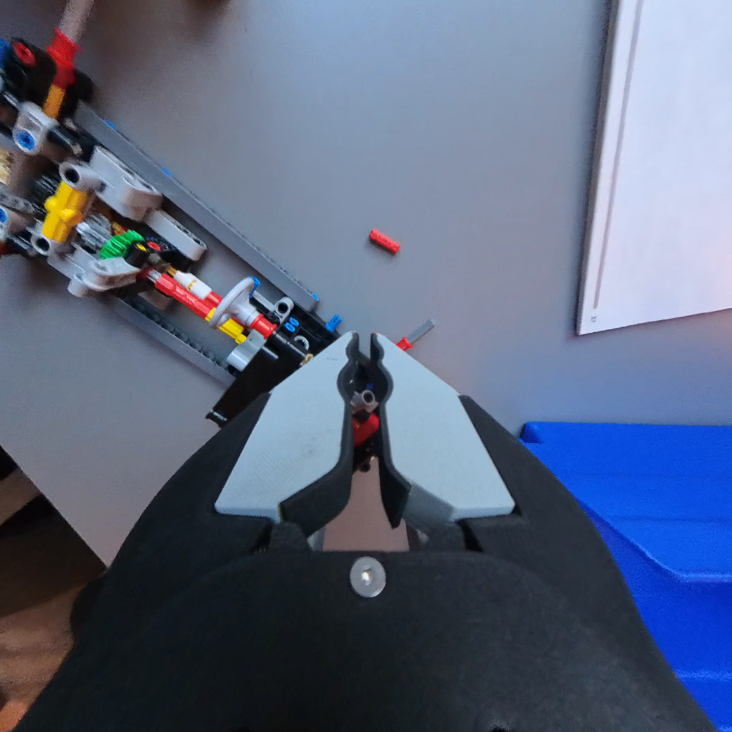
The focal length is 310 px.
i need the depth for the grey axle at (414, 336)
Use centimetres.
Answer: Approx. 15.8 centimetres.
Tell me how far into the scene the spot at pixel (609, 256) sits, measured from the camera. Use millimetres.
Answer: Approx. 148 millimetres.
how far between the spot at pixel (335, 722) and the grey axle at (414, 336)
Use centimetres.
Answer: Approx. 13.8 centimetres.
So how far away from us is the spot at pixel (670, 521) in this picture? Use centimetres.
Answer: Approx. 11.6 centimetres.
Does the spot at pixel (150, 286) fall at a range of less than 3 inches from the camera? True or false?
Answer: False.
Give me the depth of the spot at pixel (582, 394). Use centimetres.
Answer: Approx. 18.5 centimetres.
